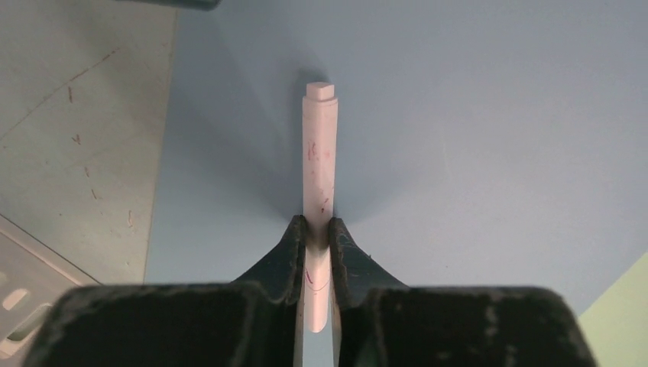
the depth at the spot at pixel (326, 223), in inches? Roughly 5.5in
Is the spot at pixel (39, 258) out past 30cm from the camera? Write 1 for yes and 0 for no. 0
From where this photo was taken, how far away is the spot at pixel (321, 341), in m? Roughly 0.083m
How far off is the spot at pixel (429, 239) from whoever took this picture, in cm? Roughly 15.1cm
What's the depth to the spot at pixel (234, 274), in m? Roughly 0.168m
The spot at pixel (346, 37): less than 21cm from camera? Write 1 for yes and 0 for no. 1
